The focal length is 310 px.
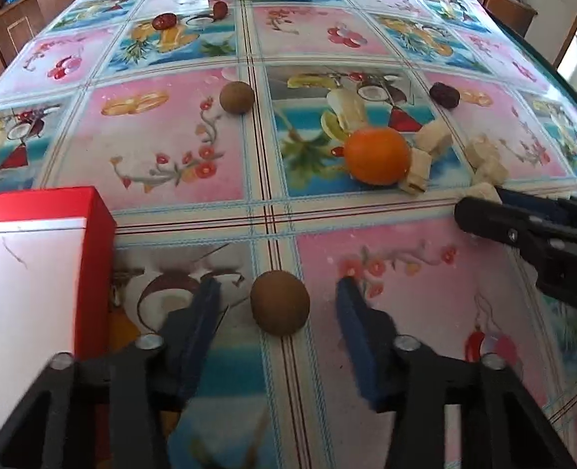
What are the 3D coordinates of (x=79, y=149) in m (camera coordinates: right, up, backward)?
(-0.138, 0.053, -0.162)

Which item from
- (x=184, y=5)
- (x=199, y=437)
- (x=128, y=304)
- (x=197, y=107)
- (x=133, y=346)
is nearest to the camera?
(x=133, y=346)

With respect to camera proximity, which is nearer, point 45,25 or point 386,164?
point 386,164

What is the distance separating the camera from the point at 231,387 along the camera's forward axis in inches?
4.33

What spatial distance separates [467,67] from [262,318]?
1.072 ft

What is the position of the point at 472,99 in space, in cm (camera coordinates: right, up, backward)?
(17.0, 11.8, -22.2)

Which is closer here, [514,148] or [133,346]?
[133,346]

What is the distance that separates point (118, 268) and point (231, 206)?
0.210 feet

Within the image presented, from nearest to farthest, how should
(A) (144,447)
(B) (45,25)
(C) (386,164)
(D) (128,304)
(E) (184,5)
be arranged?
(A) (144,447) → (D) (128,304) → (C) (386,164) → (E) (184,5) → (B) (45,25)

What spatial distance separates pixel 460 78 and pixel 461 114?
67mm

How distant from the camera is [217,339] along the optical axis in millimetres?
119

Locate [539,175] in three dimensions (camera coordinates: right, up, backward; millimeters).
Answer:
(207, 42, -186)

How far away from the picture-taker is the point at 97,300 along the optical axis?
0.336 ft

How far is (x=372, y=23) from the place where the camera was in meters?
0.280

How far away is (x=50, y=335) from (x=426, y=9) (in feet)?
1.835

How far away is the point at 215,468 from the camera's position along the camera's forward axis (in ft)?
0.301

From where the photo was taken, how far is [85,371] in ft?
0.222

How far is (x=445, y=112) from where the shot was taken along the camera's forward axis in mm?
205

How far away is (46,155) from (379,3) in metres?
0.437

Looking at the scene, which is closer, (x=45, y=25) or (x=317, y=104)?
(x=317, y=104)

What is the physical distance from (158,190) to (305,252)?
84 millimetres

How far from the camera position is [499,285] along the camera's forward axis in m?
0.139

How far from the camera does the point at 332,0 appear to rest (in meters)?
0.309
